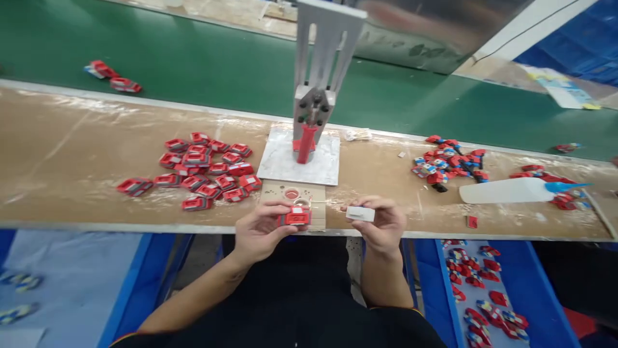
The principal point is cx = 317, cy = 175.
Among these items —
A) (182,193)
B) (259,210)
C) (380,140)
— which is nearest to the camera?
(259,210)

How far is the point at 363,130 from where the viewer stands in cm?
47.6

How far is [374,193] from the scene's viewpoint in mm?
415

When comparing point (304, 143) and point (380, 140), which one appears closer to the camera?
point (304, 143)

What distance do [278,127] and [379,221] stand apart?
0.40m

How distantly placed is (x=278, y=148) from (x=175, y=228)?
317 millimetres

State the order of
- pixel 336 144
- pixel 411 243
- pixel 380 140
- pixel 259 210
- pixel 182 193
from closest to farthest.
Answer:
pixel 259 210
pixel 182 193
pixel 336 144
pixel 380 140
pixel 411 243

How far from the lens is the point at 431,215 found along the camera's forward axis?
0.42m

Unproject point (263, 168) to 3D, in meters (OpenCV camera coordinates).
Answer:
(-0.134, -0.023, 0.374)

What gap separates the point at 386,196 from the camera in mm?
421

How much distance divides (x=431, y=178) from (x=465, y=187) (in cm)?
10.7

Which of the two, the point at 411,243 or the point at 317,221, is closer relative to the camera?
the point at 317,221

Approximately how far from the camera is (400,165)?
0.47 m

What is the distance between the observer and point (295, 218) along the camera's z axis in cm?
21.6

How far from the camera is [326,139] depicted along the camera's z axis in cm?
44.0

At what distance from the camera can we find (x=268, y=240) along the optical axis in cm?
20.8

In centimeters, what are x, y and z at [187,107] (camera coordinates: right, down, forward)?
(-37.7, -25.8, 43.7)

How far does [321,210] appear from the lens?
0.36 metres

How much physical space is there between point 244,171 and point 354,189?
0.927 ft

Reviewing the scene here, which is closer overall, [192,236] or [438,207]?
[438,207]

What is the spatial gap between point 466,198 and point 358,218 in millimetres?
484

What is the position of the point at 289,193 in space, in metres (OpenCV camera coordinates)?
(-0.068, 0.060, 0.365)

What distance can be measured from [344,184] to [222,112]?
0.44m
